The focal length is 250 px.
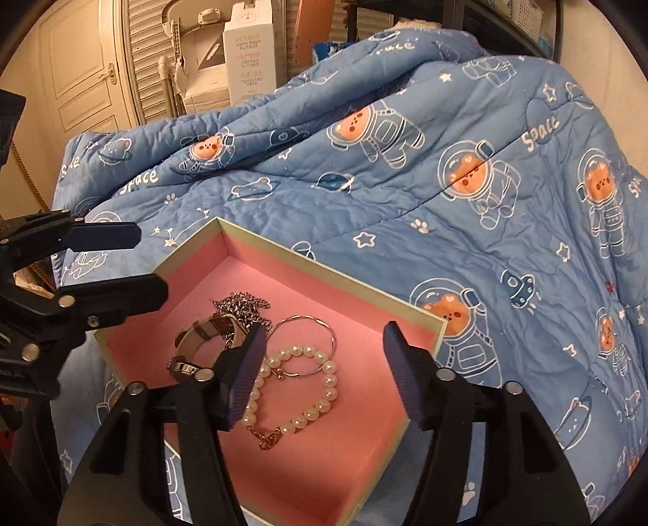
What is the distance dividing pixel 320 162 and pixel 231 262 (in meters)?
0.167

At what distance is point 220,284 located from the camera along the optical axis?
0.213m

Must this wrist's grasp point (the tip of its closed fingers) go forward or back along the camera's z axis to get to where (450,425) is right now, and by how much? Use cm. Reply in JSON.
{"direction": "back", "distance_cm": 7.9}

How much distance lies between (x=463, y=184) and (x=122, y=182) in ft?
1.512

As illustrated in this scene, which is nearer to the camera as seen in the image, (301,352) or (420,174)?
(301,352)

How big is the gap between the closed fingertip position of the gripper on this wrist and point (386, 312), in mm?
54

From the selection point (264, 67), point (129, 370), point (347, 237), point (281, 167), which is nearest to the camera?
point (129, 370)

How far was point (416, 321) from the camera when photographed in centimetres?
15.1

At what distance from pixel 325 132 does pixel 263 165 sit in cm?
10.2

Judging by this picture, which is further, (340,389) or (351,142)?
(351,142)

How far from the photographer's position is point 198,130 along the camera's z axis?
11.66 inches

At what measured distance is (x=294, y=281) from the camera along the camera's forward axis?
0.200 m

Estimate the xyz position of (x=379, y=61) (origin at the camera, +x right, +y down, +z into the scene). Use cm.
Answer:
(7.6, -27.2, 25.1)

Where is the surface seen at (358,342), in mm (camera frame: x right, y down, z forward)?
(26, 61, 181)

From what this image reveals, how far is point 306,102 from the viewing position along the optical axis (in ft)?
0.896

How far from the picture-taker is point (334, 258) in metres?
0.236

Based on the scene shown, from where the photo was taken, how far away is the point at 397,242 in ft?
0.812

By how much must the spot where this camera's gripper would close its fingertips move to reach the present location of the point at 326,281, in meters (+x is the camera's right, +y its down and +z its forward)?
(0.001, -0.023, 0.047)

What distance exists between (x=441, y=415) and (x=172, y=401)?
3.36 inches

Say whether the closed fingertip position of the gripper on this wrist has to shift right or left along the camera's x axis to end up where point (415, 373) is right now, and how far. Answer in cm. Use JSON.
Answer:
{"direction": "right", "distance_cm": 3.1}

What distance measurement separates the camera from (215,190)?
0.297m

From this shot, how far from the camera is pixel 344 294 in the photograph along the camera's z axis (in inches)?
6.89

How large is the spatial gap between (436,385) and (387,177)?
10.06 inches

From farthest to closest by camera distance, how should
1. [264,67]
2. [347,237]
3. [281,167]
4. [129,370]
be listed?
1. [264,67]
2. [281,167]
3. [347,237]
4. [129,370]

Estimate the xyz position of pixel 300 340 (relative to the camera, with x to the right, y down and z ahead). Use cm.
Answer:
(-1.7, 6.0, 18.1)

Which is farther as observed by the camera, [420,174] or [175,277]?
[420,174]

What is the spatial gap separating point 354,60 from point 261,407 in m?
0.466
